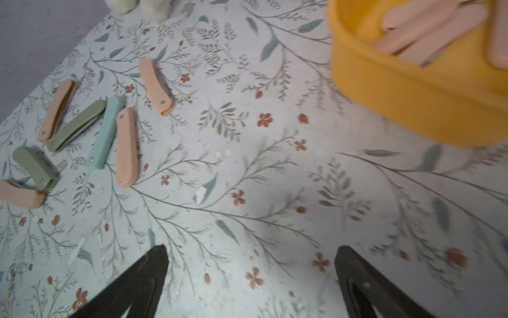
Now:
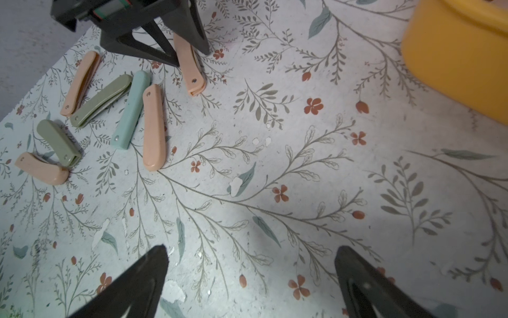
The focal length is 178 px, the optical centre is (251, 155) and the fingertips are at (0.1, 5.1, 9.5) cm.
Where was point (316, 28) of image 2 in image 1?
[267, 53]
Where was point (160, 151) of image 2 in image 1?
[133, 168]
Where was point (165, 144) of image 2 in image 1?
[138, 161]
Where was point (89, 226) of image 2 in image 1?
[65, 245]
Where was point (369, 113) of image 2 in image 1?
[308, 124]
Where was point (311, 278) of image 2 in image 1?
[264, 268]
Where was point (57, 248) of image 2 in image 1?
[32, 270]
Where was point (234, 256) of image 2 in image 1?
[199, 257]
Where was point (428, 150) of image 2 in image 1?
[353, 151]
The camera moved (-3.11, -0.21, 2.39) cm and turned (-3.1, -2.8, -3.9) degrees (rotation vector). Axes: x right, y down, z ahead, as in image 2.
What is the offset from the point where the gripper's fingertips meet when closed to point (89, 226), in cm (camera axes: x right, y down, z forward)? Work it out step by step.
Match in image 1: (65, 245)
Lens distortion: small
Corrected for the turn = (65, 245) rotated by (3.1, 2.8, 3.9) degrees = (81, 218)
Parallax in x = 81 - 89 = -8 px, too small to triangulate
Depth ≈ 19.4 cm
Right of the camera ≈ -17.8 cm
Down from the camera ≈ 7.2 cm
Offset = (right, down, depth) - fingertips = (-17.8, 7.2, 19.4) - (0.1, 5.1, 9.5) = (-17.9, 2.1, 9.9) cm
Between the fingers? no
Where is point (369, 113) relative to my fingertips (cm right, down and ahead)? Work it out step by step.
Match in image 1: (308, 124)
Lens distortion: small
Corrected for the turn = (308, 124) rotated by (3.1, 2.8, 3.9) degrees = (321, 118)
Parallax in x = 321 - 369 = -48 px
Pixels from centre = 321 - 251 = 70 px
Depth = (focal length * move right - pixels from centre * move ahead) / parallax = (178 * (-3.11) - 70 * 2.39) / (-48) = (-553.58 - 167.3) / (-48) = -720.88 / (-48) = 15.0 cm
Right of the camera ≈ 9.9 cm
Down from the camera ≈ -3.3 cm
Offset = (right, down, depth) - fingertips = (9.9, -3.3, 15.0) - (0.1, 5.1, 9.5) = (9.8, -8.4, 5.5) cm
Between the fingers? no
